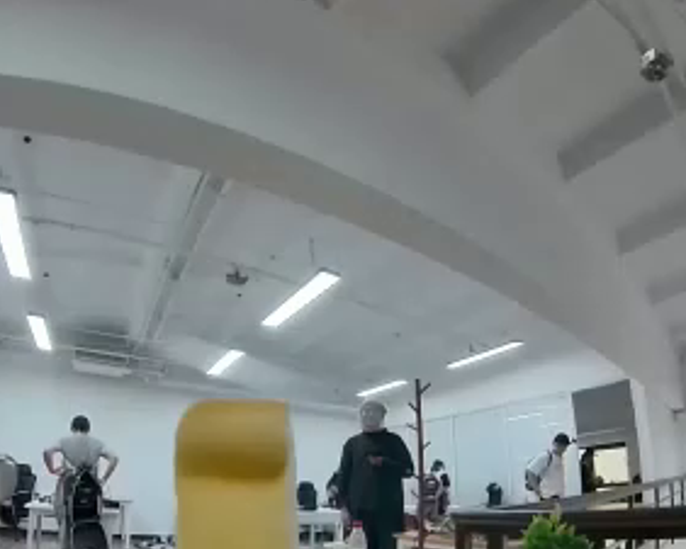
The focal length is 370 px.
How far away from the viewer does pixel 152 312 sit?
472.4 centimetres

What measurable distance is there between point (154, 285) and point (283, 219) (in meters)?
1.880

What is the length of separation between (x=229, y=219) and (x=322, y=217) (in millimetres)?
954

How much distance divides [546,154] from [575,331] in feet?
5.522

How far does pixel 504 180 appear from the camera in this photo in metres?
2.550

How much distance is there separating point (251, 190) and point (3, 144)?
85.95 inches

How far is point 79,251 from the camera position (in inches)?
139.21

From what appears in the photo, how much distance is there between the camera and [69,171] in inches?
105.58

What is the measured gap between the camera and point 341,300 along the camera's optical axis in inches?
217.18

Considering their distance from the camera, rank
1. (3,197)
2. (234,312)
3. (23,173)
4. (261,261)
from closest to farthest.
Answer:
(3,197), (23,173), (261,261), (234,312)

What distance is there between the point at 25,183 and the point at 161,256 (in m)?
1.619

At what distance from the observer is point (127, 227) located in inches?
133.73

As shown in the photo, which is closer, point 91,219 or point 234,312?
point 91,219

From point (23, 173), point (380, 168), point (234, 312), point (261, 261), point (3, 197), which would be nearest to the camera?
point (380, 168)

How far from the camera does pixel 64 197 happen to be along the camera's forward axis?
2.865m

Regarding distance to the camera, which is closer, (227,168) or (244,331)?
(227,168)

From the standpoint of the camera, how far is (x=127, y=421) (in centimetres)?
520.0

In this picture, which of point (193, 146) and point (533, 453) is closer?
point (193, 146)

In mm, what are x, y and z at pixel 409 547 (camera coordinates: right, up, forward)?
(578, -1875, 2178)

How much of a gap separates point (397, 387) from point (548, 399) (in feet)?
9.244

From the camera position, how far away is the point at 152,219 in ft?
11.127

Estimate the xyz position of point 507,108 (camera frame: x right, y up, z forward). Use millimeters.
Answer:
(1351, 1397, 3108)

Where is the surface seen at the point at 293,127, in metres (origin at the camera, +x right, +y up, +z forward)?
(-0.166, 0.545, 1.395)
